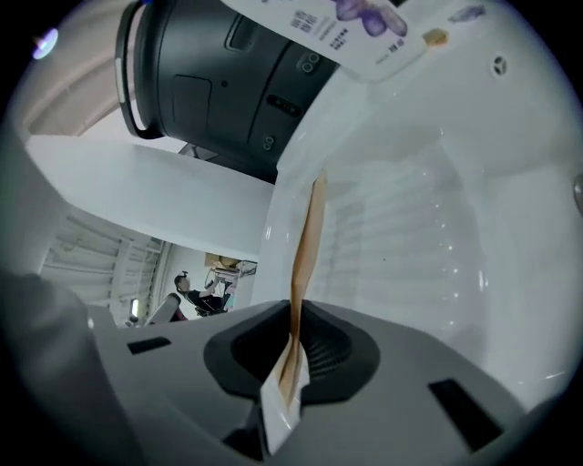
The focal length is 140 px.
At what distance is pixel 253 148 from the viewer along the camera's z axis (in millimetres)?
381

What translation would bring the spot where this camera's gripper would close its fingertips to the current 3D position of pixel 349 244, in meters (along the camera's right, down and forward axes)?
(0.063, -0.042, 0.026)

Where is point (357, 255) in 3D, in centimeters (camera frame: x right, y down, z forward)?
(6.0, 2.1, 12.2)

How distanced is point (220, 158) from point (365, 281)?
31.20 inches

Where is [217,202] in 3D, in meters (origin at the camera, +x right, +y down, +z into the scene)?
(-0.216, -0.087, 0.358)

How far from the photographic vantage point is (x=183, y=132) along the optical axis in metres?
0.312

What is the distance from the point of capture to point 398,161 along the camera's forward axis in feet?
0.341

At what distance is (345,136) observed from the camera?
12.9cm

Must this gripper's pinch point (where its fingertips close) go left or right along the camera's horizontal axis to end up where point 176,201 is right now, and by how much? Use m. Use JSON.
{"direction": "left", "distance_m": 0.311}

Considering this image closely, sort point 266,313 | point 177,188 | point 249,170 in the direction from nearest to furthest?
point 266,313 → point 177,188 → point 249,170

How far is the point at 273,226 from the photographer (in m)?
0.243

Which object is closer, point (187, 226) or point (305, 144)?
point (305, 144)

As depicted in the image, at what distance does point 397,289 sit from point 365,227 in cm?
6.2

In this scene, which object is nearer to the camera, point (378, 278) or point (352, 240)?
point (378, 278)

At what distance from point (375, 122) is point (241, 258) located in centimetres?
49.9

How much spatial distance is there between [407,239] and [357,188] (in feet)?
0.246

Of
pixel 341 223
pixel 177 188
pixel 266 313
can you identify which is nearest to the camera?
pixel 266 313

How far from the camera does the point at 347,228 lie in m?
0.139

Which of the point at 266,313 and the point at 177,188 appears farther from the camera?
the point at 177,188

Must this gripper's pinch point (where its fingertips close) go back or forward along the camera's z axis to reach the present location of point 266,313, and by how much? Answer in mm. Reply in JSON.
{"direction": "back", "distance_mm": 27}

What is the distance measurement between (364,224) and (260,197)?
1.186 ft

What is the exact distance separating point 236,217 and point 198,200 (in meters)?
0.120

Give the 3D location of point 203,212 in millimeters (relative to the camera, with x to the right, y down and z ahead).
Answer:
(-245, -56, 335)

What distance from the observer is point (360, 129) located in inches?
4.40

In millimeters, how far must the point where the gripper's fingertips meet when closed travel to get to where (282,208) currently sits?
166

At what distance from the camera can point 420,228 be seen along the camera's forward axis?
0.265ft

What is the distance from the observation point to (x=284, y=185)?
0.849ft
